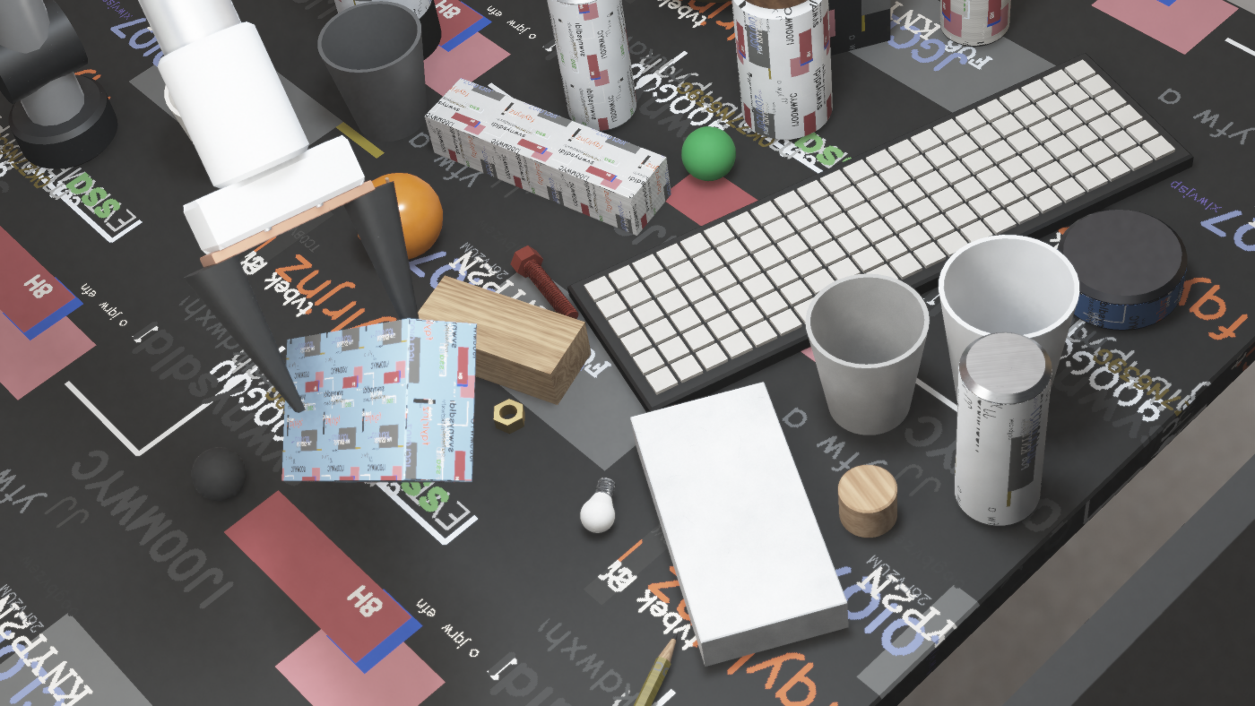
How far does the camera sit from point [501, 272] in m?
Around 1.37 m
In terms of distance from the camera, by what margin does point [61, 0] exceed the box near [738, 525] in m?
Around 0.45 m
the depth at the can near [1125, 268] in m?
Around 1.26 m
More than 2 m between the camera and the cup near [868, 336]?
Nope
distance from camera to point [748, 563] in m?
Around 1.16 m
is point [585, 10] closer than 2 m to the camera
Yep
